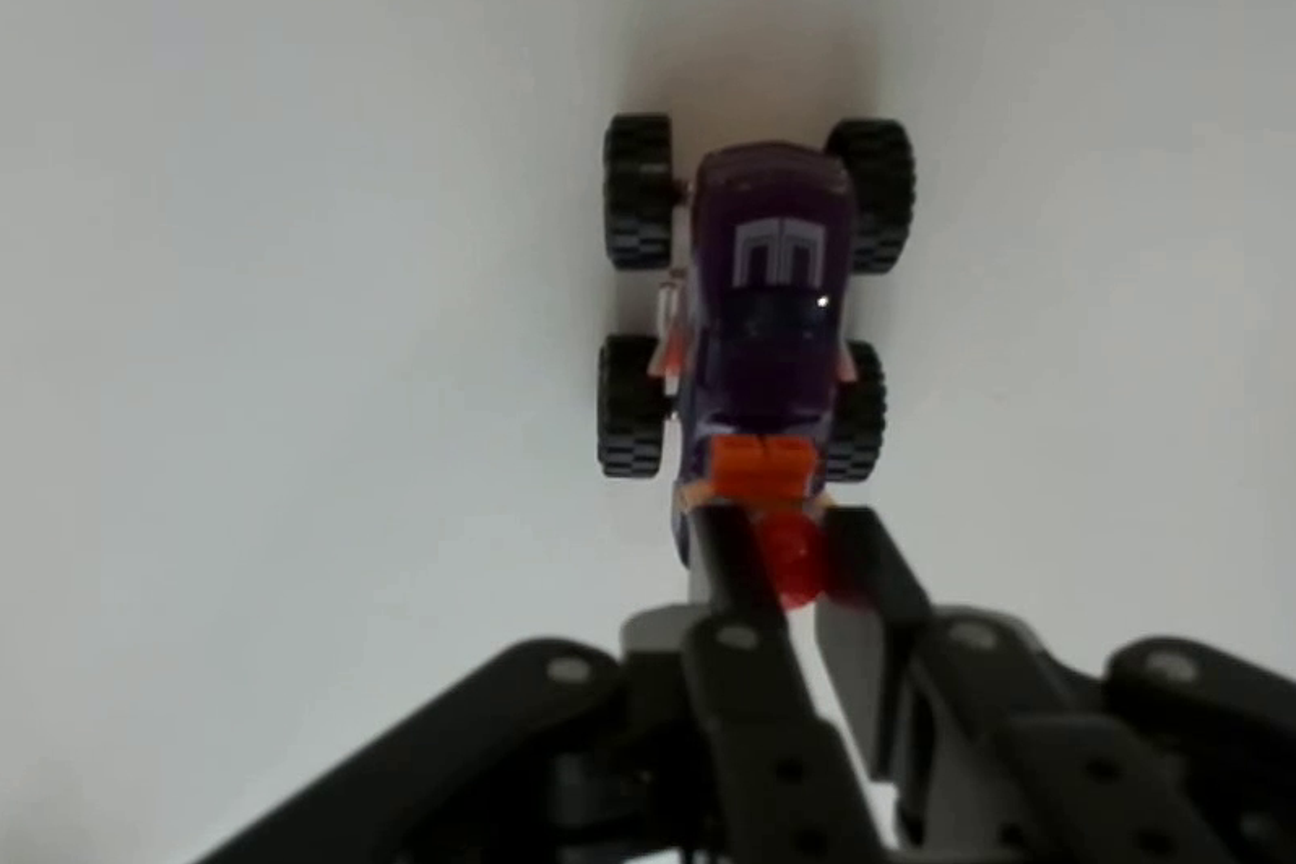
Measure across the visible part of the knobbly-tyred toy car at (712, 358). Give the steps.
Physical span ≈ 5.1 cm
Edge pixels: (600, 355), (879, 363)
Span in pixels = sqrt((879 - 600)^2 + (363 - 355)^2) = 279 px
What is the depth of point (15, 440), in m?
0.24
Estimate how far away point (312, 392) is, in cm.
23.9
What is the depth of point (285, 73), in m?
0.22
